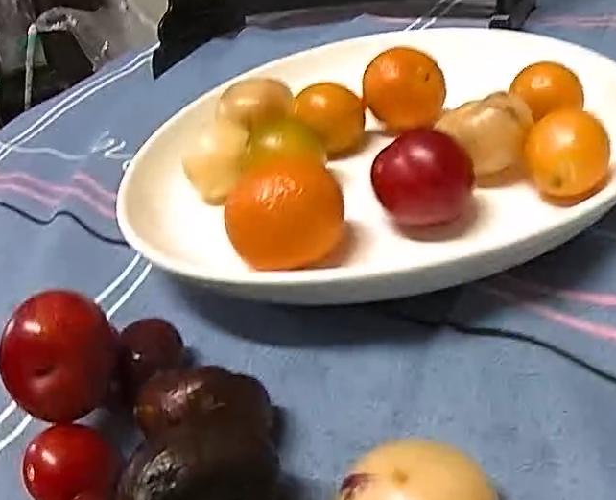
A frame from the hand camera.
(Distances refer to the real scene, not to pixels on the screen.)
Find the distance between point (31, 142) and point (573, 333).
0.493 metres
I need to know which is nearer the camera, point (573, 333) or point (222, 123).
Point (573, 333)
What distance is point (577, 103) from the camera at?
0.257 metres
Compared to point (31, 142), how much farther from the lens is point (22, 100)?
1.160 metres
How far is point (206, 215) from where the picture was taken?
0.288 metres
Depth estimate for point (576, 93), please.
0.256 metres
